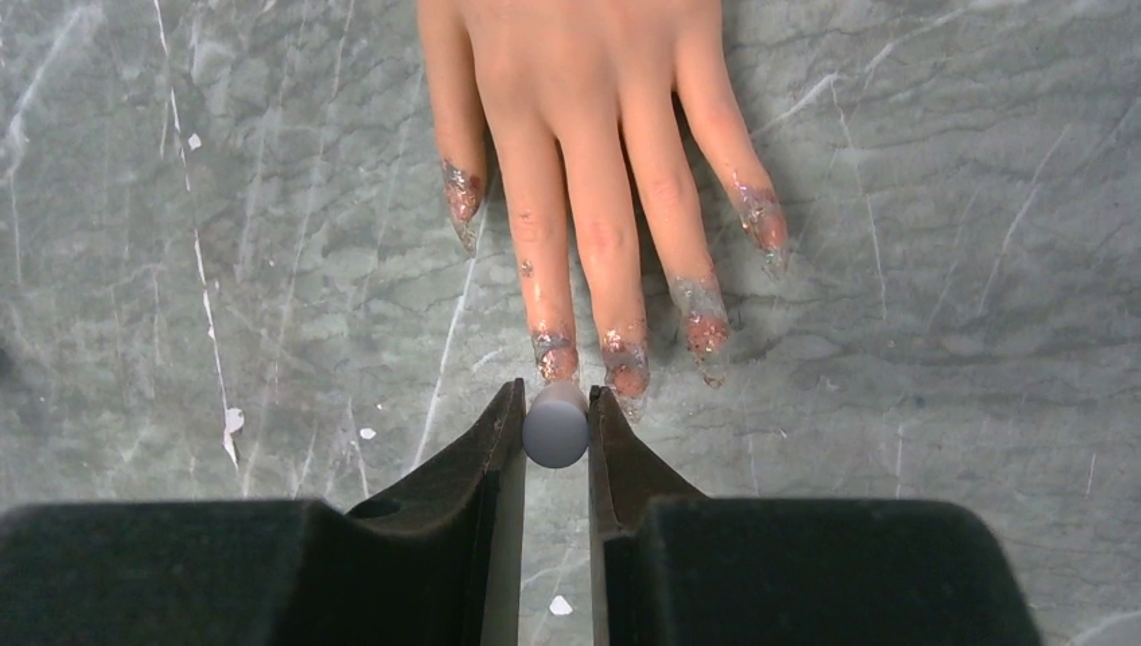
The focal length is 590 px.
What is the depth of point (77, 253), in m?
0.290
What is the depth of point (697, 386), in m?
0.191
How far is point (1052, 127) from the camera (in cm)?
14.3
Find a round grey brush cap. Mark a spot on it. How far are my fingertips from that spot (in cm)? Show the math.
Where the fingertips would meet: at (558, 394), depth ≈ 14.9 cm
Round grey brush cap: at (556, 434), depth ≈ 12.6 cm
Ahead = object depth - fingertip depth = 12.6 - 14.9 = -2.3 cm
Right of the fingertips ≈ 0.0 cm
Down from the fingertips ≈ 0.6 cm
Distance = √(ahead² + right² + down²) = √((-2.3)² + 0.0² + 0.6²) = 2.4 cm
